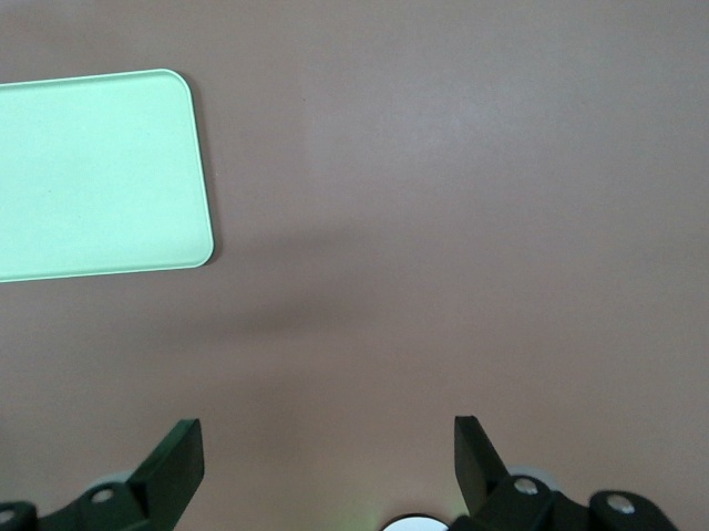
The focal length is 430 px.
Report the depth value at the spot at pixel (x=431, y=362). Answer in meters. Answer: 0.636
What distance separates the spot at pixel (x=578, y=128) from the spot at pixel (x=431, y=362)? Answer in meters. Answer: 0.377
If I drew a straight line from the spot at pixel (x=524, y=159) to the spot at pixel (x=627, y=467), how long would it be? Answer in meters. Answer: 0.507
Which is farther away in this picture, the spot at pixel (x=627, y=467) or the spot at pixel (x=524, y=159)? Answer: spot at pixel (x=627, y=467)
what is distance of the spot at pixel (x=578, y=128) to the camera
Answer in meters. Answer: 0.556
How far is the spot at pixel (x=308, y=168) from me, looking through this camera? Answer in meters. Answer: 0.581
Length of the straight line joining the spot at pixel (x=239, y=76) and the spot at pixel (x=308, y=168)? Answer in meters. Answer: 0.147
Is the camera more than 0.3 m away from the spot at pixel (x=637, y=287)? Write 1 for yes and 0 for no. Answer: 1
